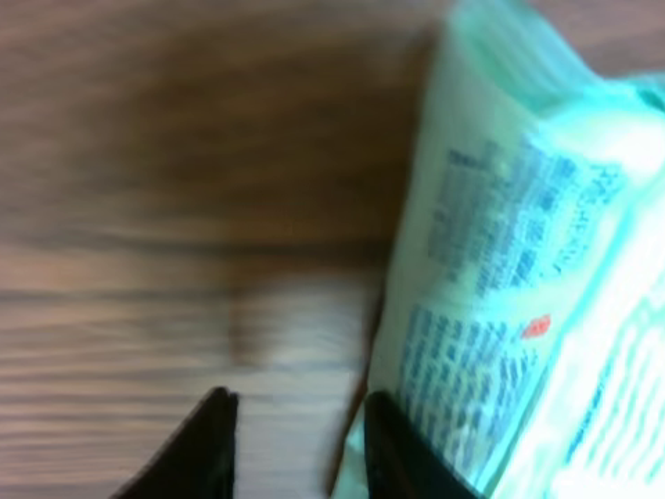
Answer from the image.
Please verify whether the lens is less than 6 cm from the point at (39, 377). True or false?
False
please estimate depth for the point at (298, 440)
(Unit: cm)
11.7 cm
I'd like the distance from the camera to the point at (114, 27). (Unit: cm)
8.1 cm
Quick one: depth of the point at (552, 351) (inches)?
4.1 in
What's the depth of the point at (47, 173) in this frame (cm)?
9.1 cm
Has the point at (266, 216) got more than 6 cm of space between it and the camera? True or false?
True
